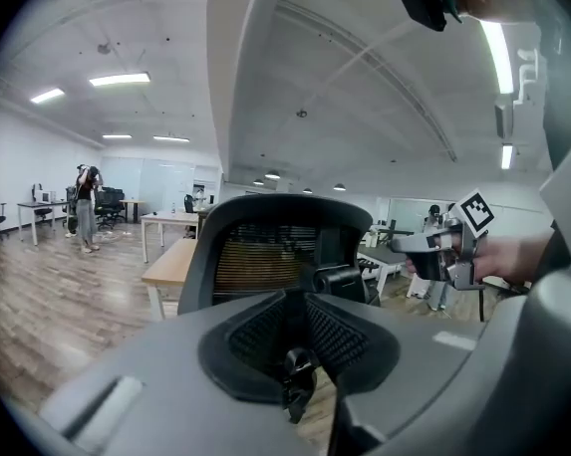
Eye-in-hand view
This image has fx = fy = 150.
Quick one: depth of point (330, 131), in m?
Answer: 3.868 m
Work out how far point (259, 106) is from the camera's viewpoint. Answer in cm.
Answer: 310.0 cm
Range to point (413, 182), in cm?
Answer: 468.9 cm
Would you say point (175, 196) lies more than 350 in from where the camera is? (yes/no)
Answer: No
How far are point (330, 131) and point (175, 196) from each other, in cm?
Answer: 615.7 cm
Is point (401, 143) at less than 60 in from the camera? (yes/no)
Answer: No
